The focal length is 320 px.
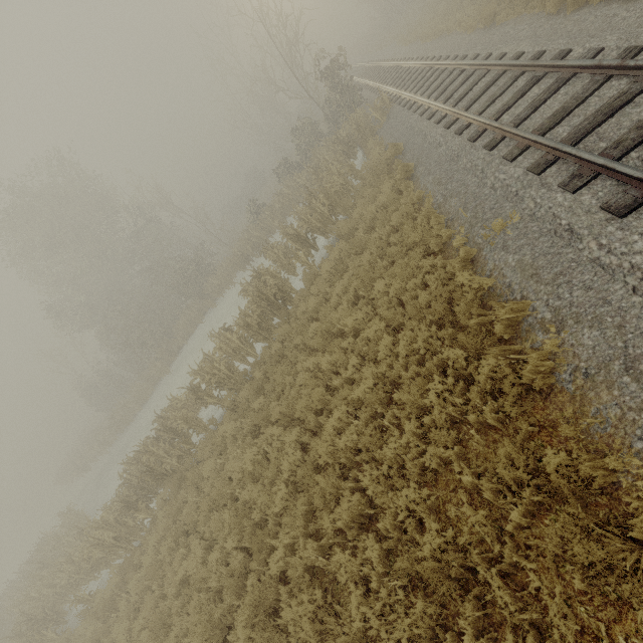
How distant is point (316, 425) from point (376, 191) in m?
9.01

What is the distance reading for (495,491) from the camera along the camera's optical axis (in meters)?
4.24

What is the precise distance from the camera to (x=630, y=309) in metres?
3.83

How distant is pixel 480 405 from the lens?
4.90 metres

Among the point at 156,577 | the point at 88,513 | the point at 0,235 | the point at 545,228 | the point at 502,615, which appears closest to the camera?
the point at 502,615

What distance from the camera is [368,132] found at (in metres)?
17.2

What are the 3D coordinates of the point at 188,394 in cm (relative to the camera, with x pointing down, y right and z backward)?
(305, -558, -1348)

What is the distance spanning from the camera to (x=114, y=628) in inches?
391

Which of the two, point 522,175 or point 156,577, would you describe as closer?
point 522,175

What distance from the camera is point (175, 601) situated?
27.2ft

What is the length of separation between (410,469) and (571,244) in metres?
4.22

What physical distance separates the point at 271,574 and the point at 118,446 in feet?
94.8

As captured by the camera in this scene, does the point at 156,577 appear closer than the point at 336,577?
No

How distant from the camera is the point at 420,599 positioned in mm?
4129

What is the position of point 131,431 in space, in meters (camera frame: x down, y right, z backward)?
(9.46, -16.37, -27.64)

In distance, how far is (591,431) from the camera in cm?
375

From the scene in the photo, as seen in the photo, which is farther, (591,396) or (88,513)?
(88,513)

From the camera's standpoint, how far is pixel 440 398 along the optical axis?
5.25 m

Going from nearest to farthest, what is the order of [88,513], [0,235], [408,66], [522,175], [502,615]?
[502,615] < [522,175] < [408,66] < [88,513] < [0,235]

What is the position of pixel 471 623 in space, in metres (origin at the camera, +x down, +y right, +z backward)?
(3.44, 1.71, -3.66)

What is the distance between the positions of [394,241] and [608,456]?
7.42m
